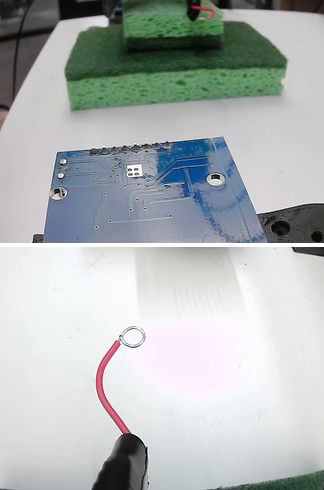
- Distance from camera: which is greater, the spot at (61,334) or the spot at (32,442)? Tell me briefly.
- The spot at (61,334) is deeper.
- Distance from camera: which is greater, the spot at (183,362) or the spot at (295,280)? Tell me briefly.
- The spot at (295,280) is deeper.
- Q: distance between the spot at (99,342) and the spot at (61,334)? Tell me briefly.
- Estimated: 0.034 m.
- Tell me how far into the scene the spot at (99,342) sits, measured from the camera. Tell me briefly.
- Somewhere near 0.269 m.
- Tell me the distance between the camera and the spot at (52,312). Tell me briefly.
- The camera is 0.280 m from the spot at (52,312).
